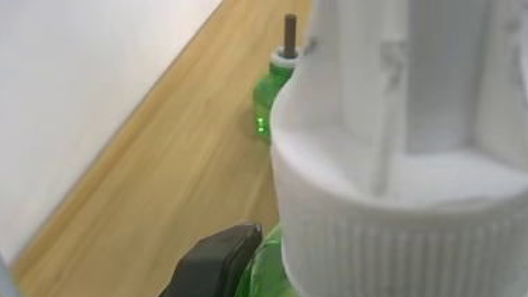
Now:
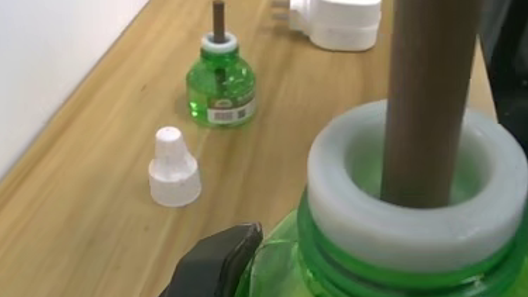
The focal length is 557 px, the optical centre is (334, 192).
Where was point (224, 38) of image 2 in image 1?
[294, 53]
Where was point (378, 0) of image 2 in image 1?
hidden
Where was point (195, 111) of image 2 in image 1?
[261, 127]
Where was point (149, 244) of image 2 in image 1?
hidden
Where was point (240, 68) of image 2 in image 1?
hidden
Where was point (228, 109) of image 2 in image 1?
hidden
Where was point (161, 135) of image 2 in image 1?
moved
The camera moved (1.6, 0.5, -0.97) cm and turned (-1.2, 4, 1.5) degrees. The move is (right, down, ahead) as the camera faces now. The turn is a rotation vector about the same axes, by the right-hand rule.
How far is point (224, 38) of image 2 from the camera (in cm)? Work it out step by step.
Same point in image 1: (294, 53)
Lens distortion: small
Corrected for the turn = (294, 53) rotated by (1.2, -4, -1.5) degrees = (250, 41)
Parallax in x = 250 - 224 = 26 px
Pixels from centre = 250 - 334 = -84 px
Depth = (focal length * move right - pixels from centre * move ahead) / parallax = (557 * 1.6 - (-84) * (-0.97)) / 26 = (891.2 - 81.48) / 26 = 809.72 / 26 = 31.1 cm
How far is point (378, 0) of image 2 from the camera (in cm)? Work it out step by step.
Same point in image 1: hidden, so can't triangulate
Depth by eye: about 38.3 cm
